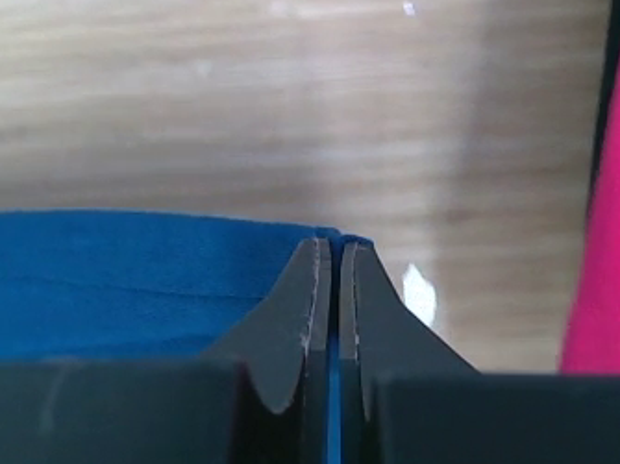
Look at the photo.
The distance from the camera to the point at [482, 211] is 0.237 m.
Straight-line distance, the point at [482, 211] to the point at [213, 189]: 0.090 m.
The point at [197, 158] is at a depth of 0.246 m.
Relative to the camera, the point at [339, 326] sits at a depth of 0.101 m.
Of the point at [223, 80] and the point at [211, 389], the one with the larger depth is the point at [223, 80].
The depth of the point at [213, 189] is 0.246 m.
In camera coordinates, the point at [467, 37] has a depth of 0.236 m.
